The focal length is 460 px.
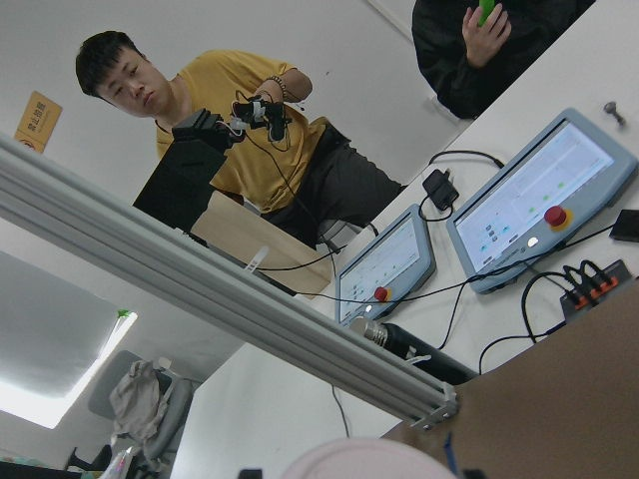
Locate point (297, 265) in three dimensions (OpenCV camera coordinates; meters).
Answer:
(-0.065, 0.076, 1.258)

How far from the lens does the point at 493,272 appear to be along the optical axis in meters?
0.734

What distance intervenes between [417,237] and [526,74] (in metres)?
0.432

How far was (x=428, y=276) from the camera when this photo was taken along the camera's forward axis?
3.020 feet

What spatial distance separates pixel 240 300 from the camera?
0.452 m

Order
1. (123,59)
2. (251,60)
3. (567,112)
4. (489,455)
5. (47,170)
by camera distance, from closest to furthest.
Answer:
(47,170), (489,455), (567,112), (123,59), (251,60)

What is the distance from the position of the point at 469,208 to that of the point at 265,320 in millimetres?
555

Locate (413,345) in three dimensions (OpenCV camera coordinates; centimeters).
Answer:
(12.4, 14.4, 61.7)

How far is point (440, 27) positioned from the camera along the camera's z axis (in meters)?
1.258

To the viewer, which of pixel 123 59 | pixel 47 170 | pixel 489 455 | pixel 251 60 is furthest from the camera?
pixel 251 60

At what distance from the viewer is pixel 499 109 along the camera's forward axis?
1027mm

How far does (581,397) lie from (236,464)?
96.7 cm

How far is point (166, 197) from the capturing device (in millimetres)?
1134

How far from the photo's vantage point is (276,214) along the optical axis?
166.8 centimetres

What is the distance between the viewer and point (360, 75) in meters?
2.253

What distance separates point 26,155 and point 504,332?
648 millimetres

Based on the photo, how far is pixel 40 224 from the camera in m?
0.399

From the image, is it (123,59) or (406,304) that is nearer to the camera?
(406,304)

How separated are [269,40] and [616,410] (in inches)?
83.30

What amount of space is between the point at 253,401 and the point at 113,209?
3.307 ft

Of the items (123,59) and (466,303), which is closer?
(466,303)

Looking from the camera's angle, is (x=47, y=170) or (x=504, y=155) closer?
(x=47, y=170)

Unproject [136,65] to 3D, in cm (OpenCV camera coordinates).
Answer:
(-57.2, -53.6, 143.1)
